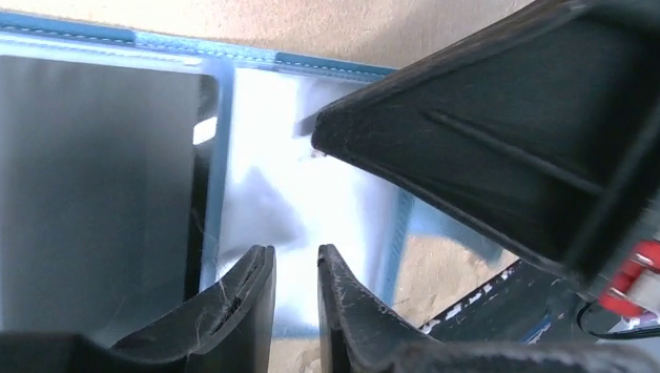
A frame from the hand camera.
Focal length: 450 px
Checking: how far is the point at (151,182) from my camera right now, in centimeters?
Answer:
The depth is 14.2 centimeters.
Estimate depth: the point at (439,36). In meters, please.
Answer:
About 0.184 meters from the camera.
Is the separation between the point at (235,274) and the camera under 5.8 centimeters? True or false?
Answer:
False.
